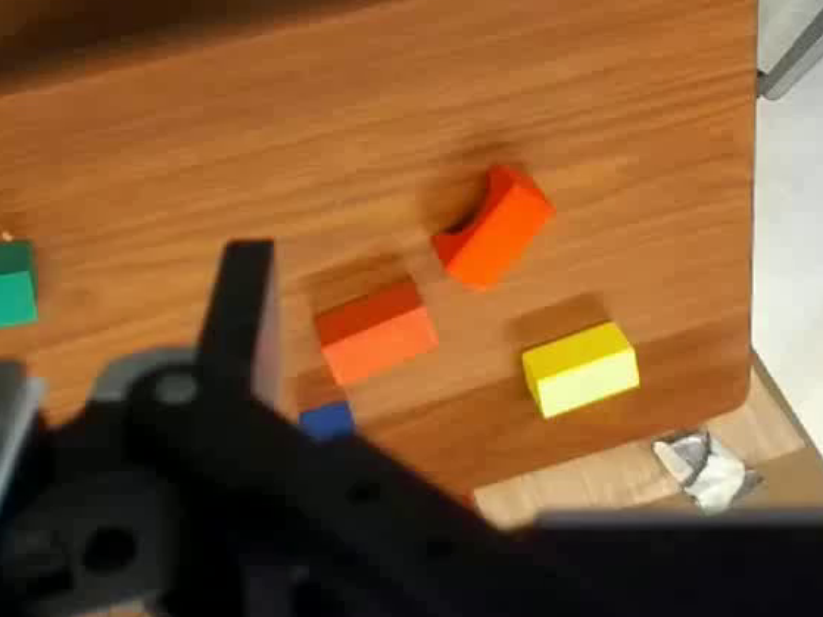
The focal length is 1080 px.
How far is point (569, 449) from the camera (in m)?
0.695
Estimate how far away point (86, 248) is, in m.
0.550
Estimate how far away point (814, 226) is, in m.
1.703
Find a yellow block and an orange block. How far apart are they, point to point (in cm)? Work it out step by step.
Yellow block: at (577, 368), depth ≈ 63.9 cm
Orange block: at (374, 332), depth ≈ 58.6 cm
Gap in the image plane ≈ 12.3 cm
Depth gap = 63.9 - 58.6 = 5.3 cm
Straight-line distance = √(gap in the image plane² + depth gap²) = √(12.3² + 5.3²) = 13.4 cm
